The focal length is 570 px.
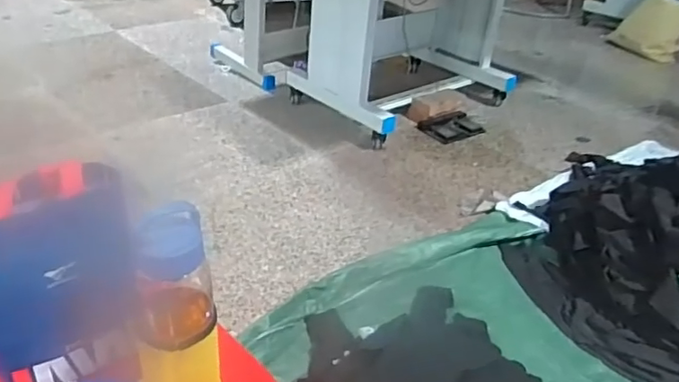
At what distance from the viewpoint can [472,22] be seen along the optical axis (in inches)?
87.96

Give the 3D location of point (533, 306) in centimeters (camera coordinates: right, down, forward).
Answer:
(46.3, 27.6, 138.9)

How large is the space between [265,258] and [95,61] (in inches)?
58.12

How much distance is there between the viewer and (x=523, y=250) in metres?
1.564

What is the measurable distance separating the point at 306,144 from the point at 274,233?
530mm

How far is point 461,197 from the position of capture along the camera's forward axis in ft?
5.834

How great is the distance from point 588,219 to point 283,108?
1210 millimetres

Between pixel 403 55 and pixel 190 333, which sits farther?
pixel 403 55

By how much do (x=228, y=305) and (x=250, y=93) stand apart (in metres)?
1.193

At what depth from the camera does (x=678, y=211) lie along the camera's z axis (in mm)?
1238

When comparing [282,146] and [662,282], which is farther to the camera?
[282,146]

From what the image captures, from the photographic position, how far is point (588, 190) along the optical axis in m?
1.555

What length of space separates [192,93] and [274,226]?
0.925 metres

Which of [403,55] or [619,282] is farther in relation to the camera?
[403,55]

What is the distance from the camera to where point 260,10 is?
7.326ft

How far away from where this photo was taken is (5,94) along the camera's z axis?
2.106 m

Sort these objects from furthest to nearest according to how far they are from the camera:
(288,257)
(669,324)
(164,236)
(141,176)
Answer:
1. (141,176)
2. (288,257)
3. (669,324)
4. (164,236)

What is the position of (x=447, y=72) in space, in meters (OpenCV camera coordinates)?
(0.444, -0.491, 2.396)

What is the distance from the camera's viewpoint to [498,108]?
225.6 centimetres

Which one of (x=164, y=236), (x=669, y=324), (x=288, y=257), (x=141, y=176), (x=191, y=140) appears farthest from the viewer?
(x=191, y=140)

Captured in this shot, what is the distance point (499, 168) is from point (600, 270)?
0.629 m

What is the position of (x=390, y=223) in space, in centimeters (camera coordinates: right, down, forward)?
(14.5, 9.4, 165.5)

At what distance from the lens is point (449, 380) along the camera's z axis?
0.865 metres
